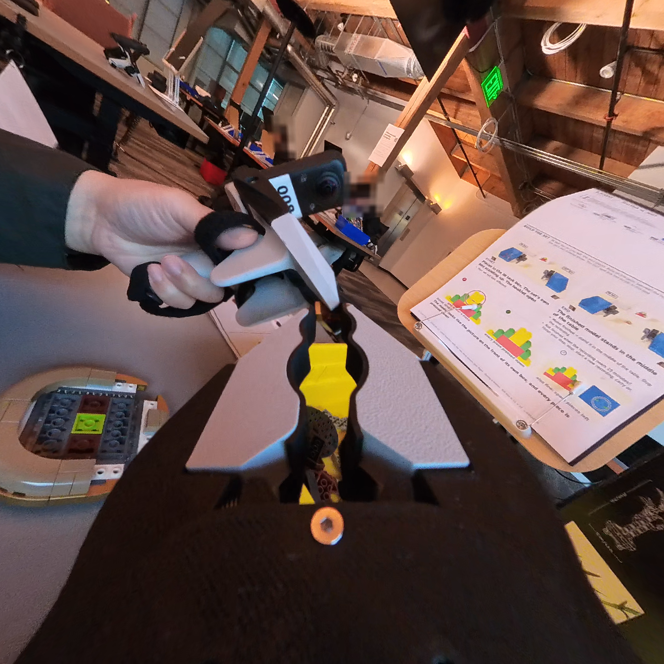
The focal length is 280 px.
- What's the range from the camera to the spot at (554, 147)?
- 167.6in
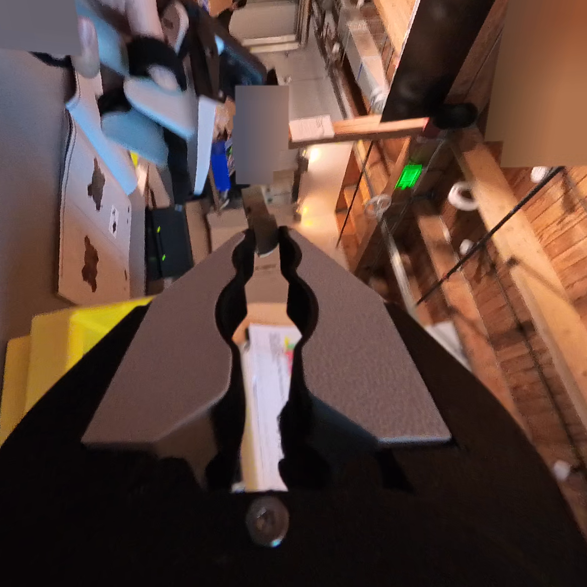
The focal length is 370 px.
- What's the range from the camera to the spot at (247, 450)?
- 18.6in
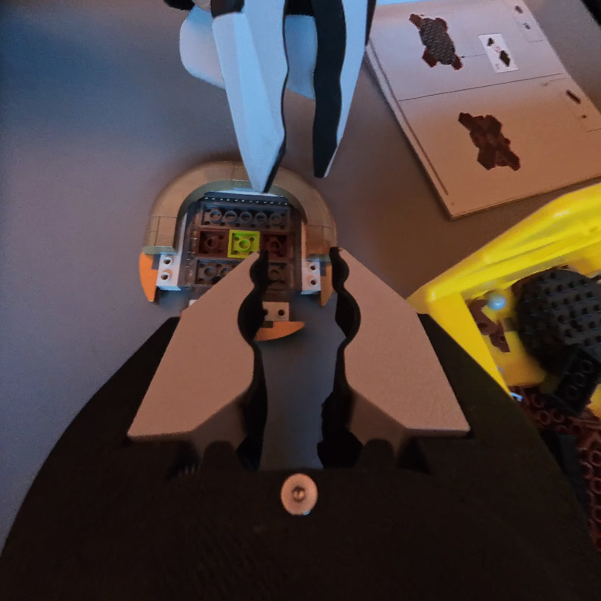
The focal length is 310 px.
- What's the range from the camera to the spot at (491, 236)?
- 7.7in
